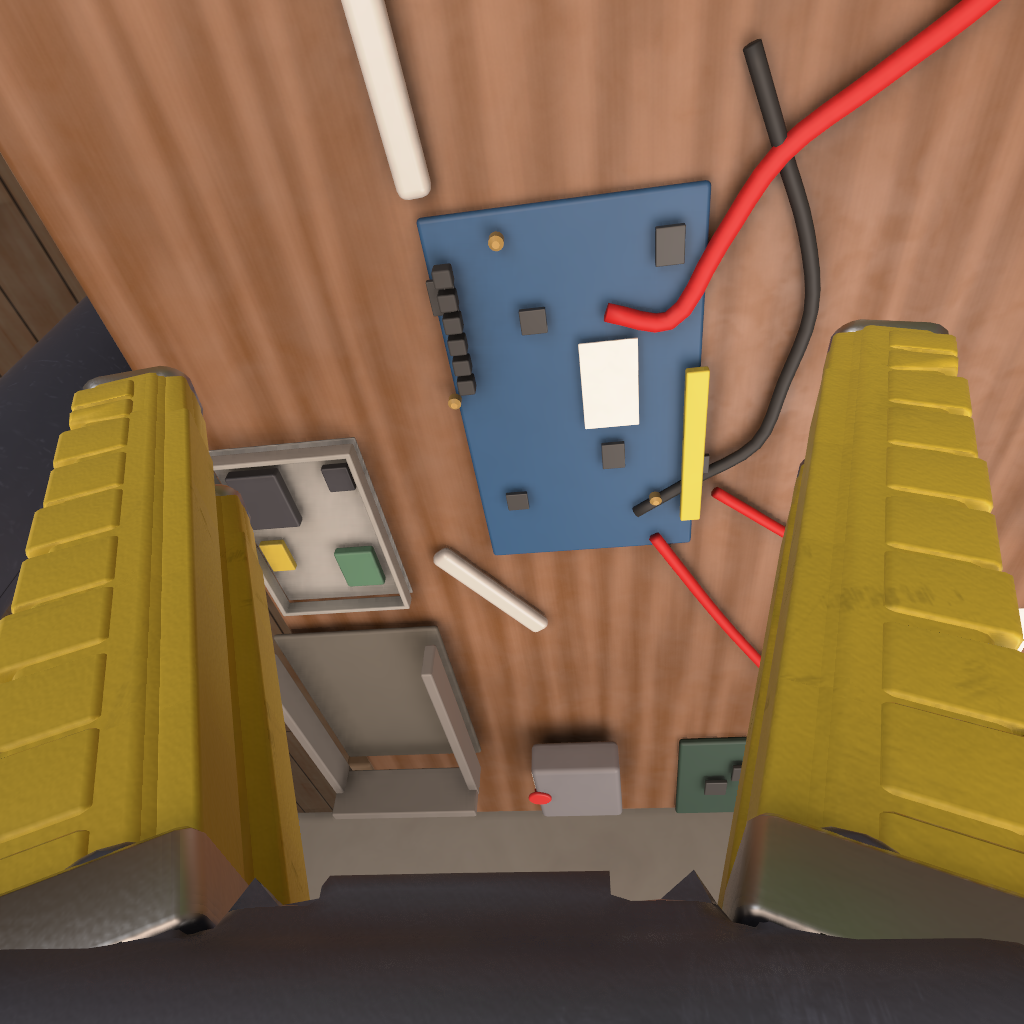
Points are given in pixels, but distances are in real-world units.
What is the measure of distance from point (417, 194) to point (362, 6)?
113 mm

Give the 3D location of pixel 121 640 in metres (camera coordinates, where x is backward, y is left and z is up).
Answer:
(-0.080, 0.046, -0.015)

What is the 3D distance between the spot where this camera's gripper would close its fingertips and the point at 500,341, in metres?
0.458

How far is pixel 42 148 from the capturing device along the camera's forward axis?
1.634 feet

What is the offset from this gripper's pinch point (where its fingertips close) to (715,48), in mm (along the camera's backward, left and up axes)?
(-295, -132, 283)

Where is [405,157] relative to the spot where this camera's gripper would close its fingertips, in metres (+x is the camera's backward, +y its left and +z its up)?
(-0.331, 0.074, 0.231)

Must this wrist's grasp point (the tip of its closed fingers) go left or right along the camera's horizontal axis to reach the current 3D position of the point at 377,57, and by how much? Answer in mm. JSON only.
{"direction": "left", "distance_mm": 85}

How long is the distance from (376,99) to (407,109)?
2.1 centimetres

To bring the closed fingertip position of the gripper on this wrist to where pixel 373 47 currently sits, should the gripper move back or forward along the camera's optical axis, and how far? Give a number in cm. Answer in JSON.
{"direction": "forward", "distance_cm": 28.6}

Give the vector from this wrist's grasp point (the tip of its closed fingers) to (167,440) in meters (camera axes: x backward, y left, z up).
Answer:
(0.031, 0.057, -0.005)

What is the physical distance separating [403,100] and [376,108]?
0.75 inches

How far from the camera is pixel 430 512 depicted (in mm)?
742

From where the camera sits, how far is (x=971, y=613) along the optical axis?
2.86 inches

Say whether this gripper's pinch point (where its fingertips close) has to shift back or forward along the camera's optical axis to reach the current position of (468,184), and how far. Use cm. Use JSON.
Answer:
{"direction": "forward", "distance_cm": 35.9}

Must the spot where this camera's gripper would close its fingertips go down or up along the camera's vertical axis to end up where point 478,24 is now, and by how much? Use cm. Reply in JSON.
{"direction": "up", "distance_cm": 29.5}

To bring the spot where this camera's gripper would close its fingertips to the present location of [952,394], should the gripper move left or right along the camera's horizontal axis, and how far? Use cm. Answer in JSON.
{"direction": "right", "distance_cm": 6.8}

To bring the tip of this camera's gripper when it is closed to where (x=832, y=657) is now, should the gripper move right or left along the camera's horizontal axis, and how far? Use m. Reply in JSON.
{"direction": "right", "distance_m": 0.034}

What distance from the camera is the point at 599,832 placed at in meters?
2.914

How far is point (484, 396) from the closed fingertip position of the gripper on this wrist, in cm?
48.8

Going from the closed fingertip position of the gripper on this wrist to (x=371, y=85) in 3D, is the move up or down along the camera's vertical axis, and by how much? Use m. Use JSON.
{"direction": "up", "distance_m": 0.263}
